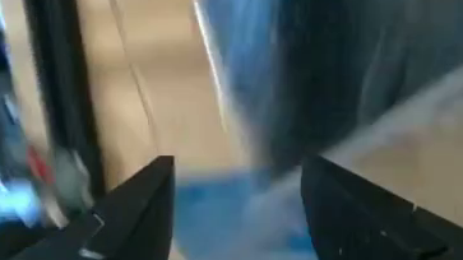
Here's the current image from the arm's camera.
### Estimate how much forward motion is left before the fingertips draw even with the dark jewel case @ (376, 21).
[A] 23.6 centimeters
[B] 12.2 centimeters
[B]

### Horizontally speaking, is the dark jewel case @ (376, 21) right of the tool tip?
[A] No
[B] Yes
[B]

